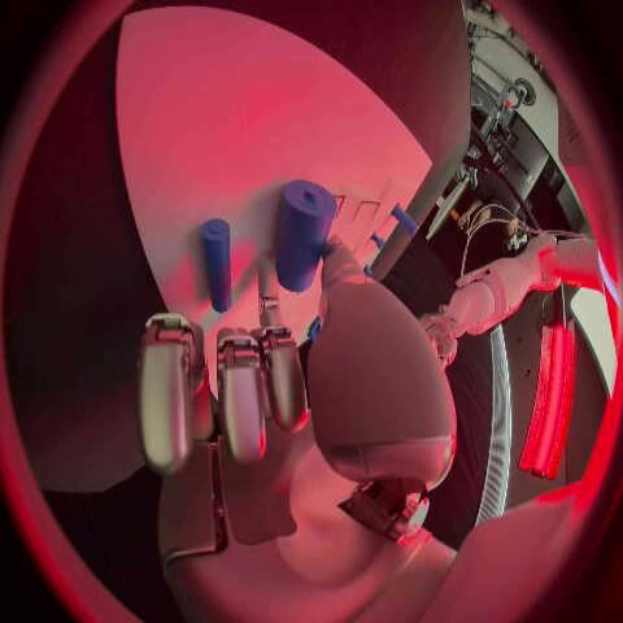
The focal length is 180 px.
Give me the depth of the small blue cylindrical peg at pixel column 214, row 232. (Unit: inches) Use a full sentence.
In this image, the depth of the small blue cylindrical peg at pixel column 214, row 232 is roughly 3.0 in.
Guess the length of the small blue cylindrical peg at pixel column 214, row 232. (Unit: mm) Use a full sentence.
In real life, the small blue cylindrical peg at pixel column 214, row 232 is about 47 mm long.
